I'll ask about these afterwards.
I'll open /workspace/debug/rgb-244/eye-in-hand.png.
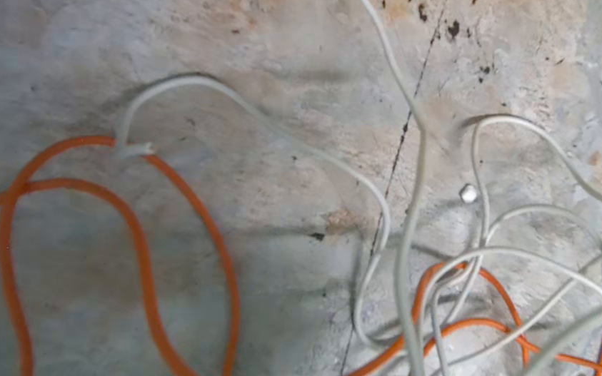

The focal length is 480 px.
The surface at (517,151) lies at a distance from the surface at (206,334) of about 10.0 centimetres.
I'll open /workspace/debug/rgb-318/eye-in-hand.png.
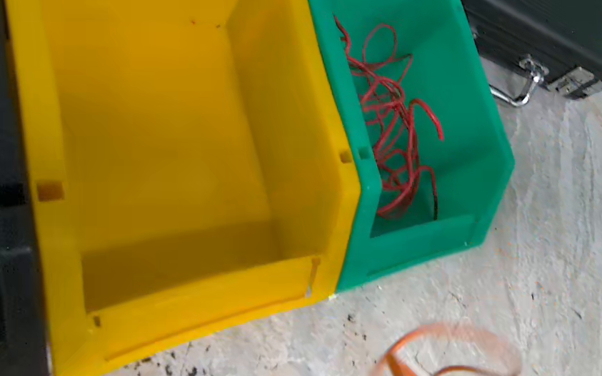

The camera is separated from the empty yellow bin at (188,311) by 22.1 centimetres.
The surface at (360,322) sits 29.7 centimetres from the camera.
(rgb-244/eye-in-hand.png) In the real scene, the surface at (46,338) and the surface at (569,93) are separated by 15.5 centimetres, point to point.
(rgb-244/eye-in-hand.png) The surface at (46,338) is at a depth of 12.0 centimetres.
